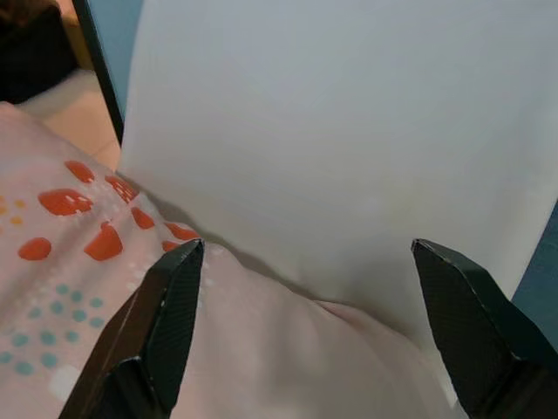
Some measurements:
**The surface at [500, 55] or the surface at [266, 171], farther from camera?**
the surface at [266, 171]

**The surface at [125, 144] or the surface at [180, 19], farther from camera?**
the surface at [125, 144]

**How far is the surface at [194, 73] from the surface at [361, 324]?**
~27.0 centimeters

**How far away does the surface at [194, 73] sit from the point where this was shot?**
~30.7 centimeters

